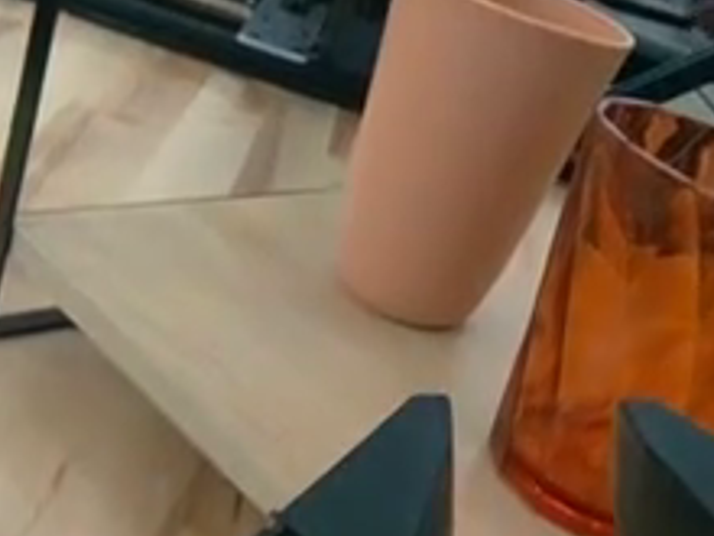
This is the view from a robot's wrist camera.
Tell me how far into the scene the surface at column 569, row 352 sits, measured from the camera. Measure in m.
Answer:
~0.315 m
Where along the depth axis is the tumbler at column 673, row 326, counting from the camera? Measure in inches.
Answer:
~11.6 in
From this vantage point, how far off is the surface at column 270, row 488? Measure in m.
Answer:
~0.300 m
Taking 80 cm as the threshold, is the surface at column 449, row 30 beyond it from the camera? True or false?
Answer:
False
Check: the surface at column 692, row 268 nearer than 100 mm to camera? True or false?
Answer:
False
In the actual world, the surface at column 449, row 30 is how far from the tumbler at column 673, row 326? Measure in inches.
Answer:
~5.0 in
